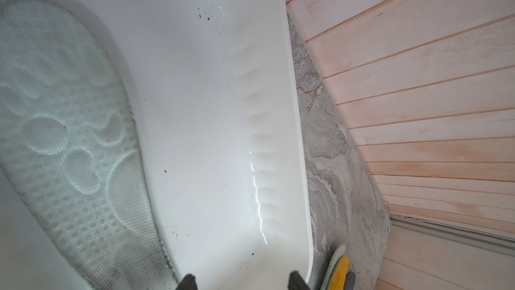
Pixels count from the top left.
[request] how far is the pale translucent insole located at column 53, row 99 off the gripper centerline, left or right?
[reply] Left by 12.9 cm.
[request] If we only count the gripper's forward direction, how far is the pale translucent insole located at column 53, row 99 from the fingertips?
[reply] 7.7 cm.
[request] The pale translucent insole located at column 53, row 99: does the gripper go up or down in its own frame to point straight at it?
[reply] Up.
